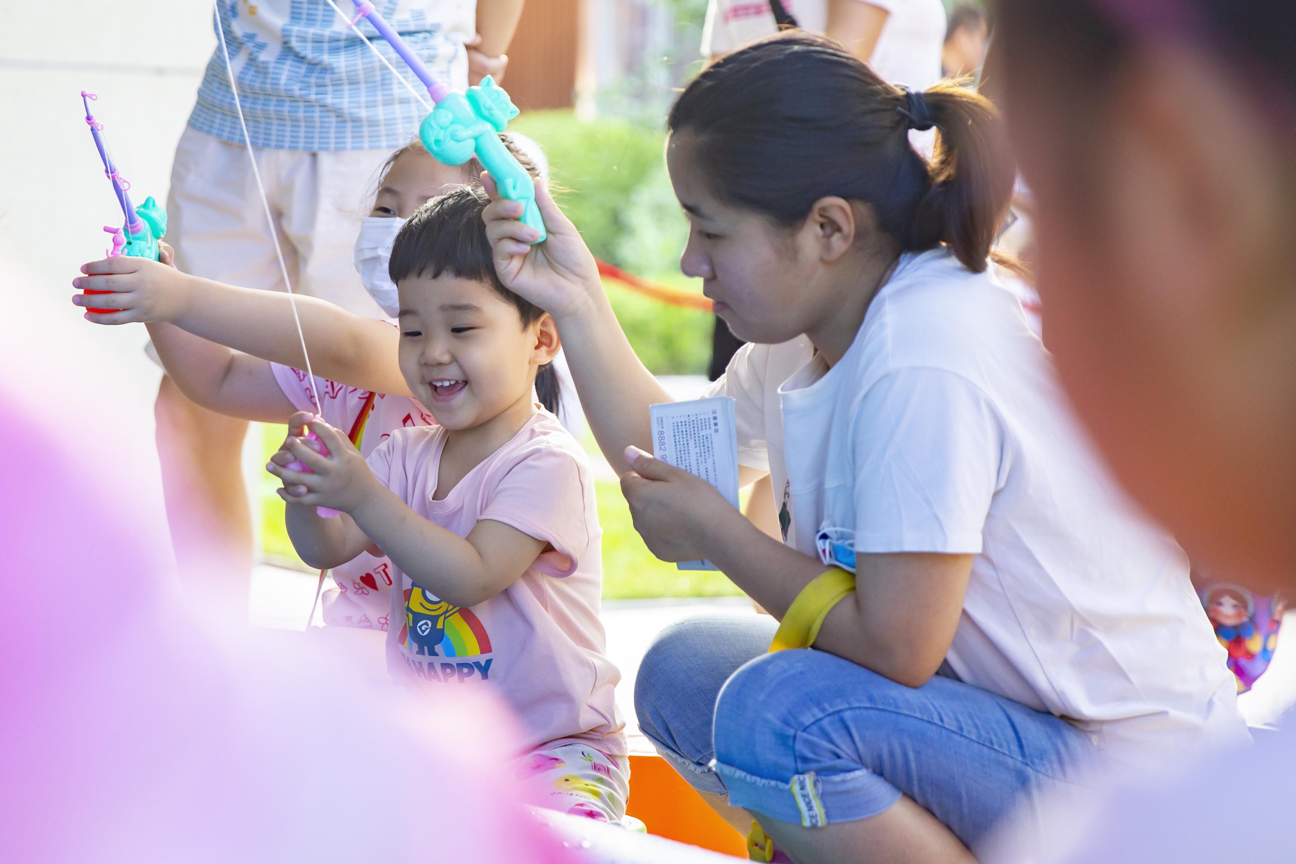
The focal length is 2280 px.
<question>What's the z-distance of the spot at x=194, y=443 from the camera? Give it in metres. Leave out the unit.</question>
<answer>2.24</answer>
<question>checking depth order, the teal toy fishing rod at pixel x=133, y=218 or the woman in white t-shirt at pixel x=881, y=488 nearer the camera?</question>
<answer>woman in white t-shirt</answer>
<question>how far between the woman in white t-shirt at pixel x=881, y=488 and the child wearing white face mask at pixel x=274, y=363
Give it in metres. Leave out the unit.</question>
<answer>0.64</answer>
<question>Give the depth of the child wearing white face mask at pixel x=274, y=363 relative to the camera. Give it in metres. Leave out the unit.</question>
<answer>2.04</answer>
